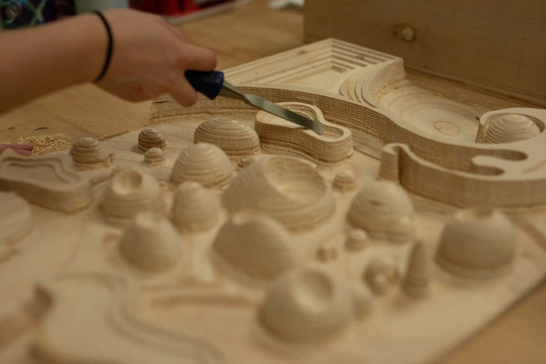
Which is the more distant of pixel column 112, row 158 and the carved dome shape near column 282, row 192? Pixel column 112, row 158.
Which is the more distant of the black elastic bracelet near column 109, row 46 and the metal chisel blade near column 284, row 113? The metal chisel blade.
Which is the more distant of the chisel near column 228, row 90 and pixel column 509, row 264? The chisel near column 228, row 90.
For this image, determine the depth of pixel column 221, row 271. 86.8 cm.
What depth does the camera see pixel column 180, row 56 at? 95.5 cm.
